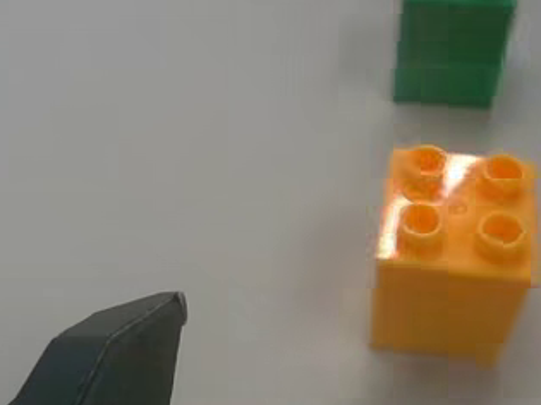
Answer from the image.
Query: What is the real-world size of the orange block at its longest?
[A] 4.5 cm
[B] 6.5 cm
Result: [A] 4.5 cm
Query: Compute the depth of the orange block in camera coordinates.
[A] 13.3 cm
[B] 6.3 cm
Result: [A] 13.3 cm
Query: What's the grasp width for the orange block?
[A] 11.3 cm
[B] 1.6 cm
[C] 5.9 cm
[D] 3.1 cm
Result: [D] 3.1 cm
